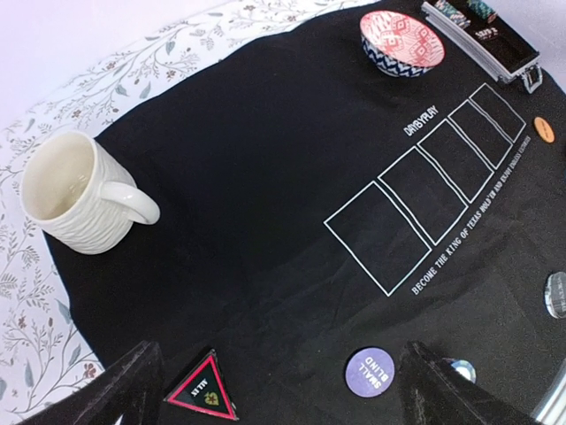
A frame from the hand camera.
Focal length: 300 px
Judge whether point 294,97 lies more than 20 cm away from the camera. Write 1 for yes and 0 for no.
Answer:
1
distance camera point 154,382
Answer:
8.5 cm
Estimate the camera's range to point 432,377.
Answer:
6.9 cm
